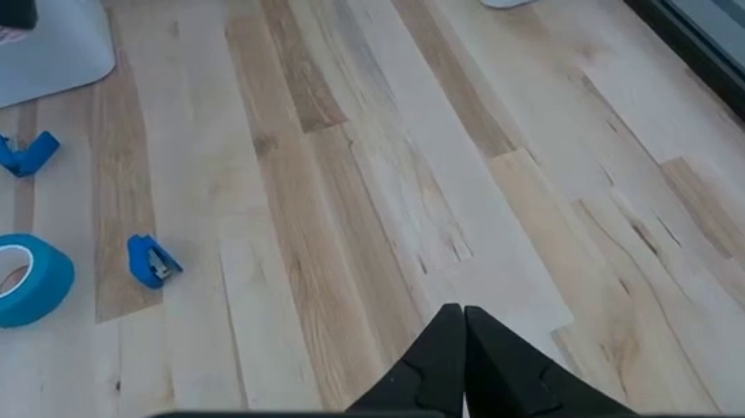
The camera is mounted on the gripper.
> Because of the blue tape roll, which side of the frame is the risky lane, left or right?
Left
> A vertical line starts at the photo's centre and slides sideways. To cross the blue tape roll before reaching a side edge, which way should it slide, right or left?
Left
